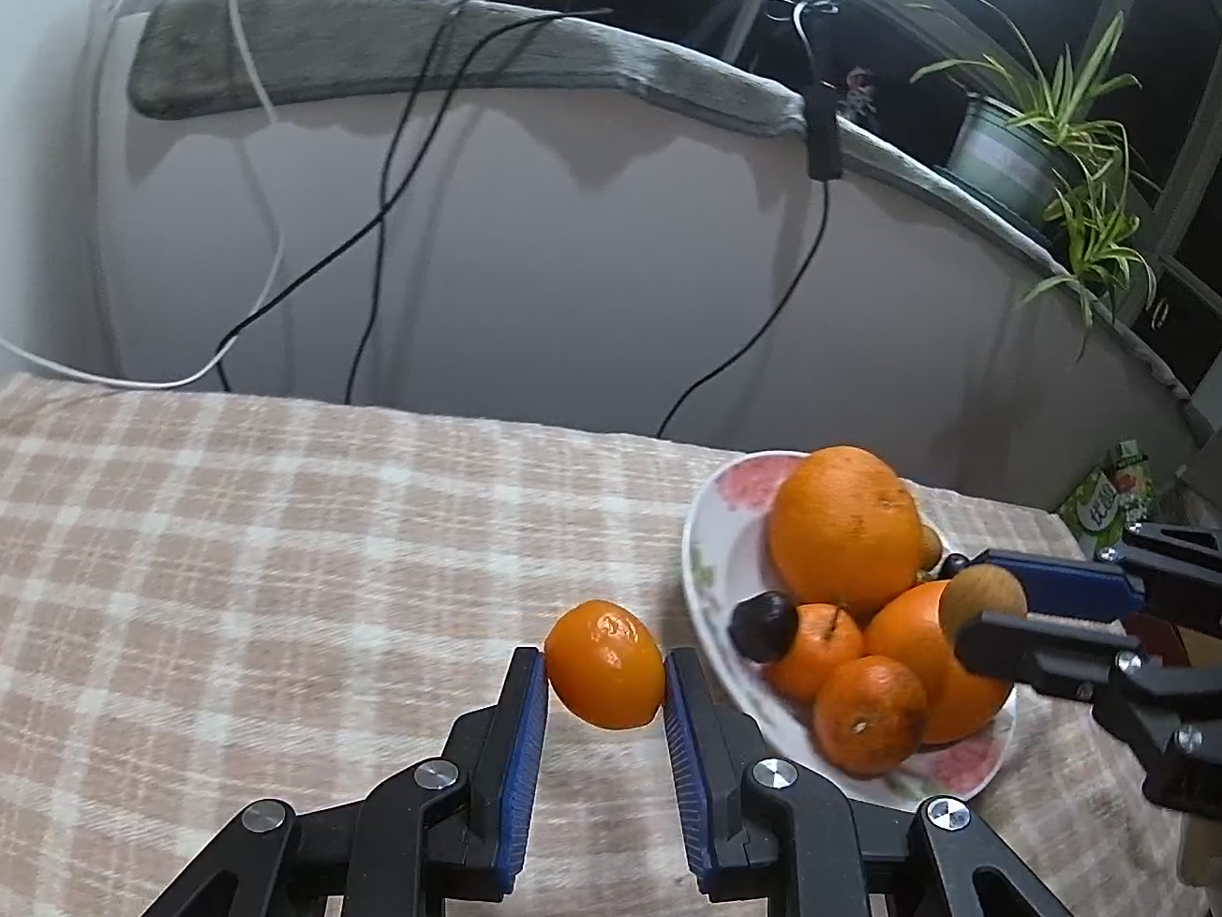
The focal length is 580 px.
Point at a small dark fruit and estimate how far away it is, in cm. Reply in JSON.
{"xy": [763, 625], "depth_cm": 18.6}
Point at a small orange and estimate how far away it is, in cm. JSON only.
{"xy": [605, 663], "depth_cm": 11.1}
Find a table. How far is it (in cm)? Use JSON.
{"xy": [196, 569], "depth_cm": 17.0}
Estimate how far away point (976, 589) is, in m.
0.131
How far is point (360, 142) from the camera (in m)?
0.273
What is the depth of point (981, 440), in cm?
57.0
